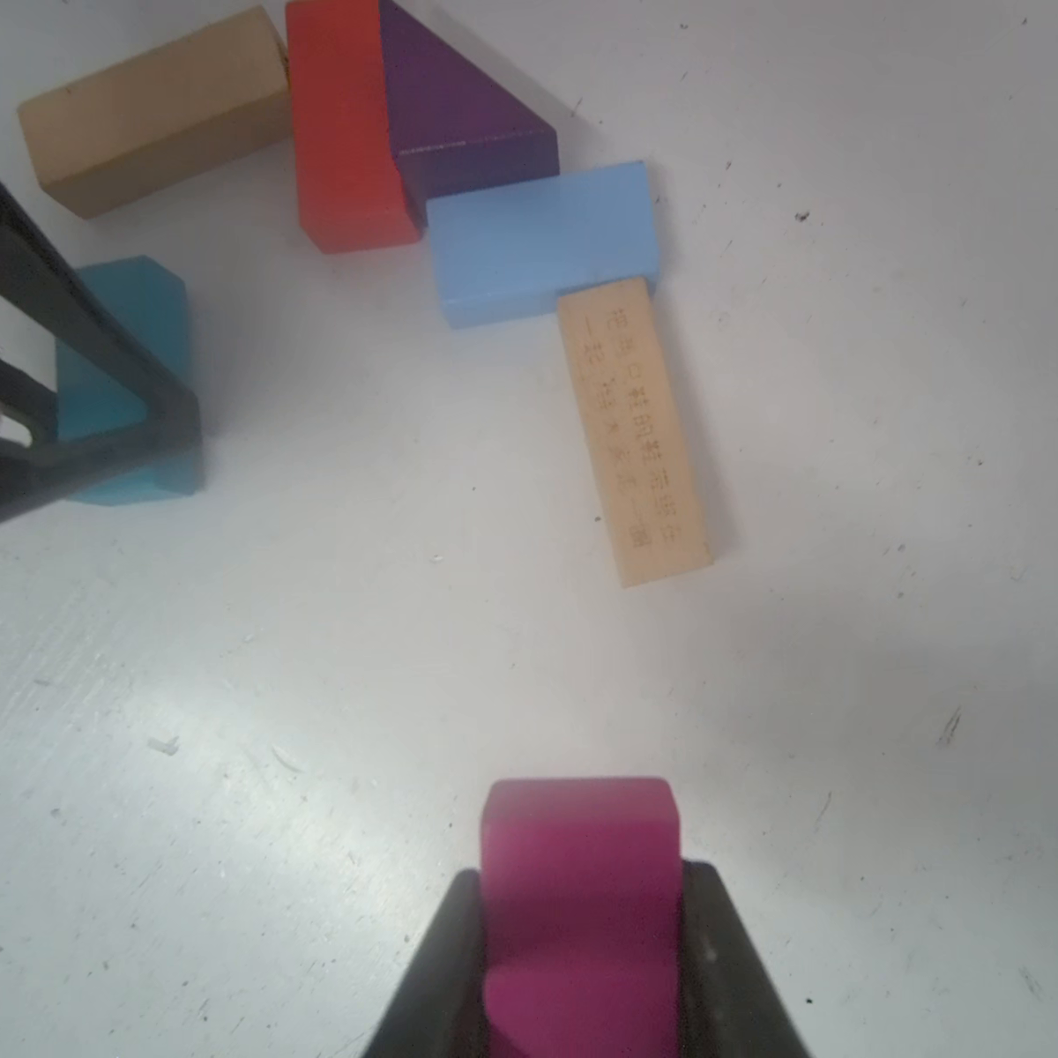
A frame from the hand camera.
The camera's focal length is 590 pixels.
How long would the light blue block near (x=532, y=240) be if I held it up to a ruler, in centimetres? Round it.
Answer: Approximately 6 cm
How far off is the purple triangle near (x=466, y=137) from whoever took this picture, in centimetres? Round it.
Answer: Approximately 14 cm
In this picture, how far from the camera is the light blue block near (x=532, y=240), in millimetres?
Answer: Approximately 155 mm
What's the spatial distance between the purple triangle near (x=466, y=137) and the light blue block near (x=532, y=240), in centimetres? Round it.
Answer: Approximately 3 cm
